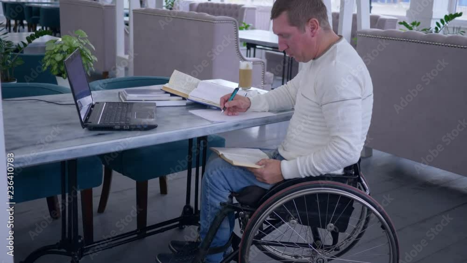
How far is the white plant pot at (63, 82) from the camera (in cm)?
360.0
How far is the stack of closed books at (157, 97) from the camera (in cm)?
181.7
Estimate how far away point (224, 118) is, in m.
1.676
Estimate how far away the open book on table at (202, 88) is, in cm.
189.5
